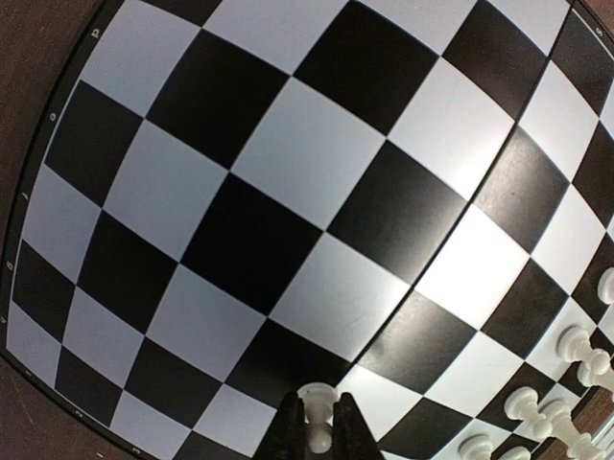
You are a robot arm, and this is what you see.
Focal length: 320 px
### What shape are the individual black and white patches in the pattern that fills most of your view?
They are squares, though the camera lens makes them look curved and tilted.

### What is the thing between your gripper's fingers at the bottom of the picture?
A white chess piece

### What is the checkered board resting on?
The checkered board is resting on a dark brown surface.

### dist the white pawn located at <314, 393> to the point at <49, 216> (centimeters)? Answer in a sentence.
distance from the white pawn located at <314, 393> to the point at <49, 216> is roughly 11.0 cm

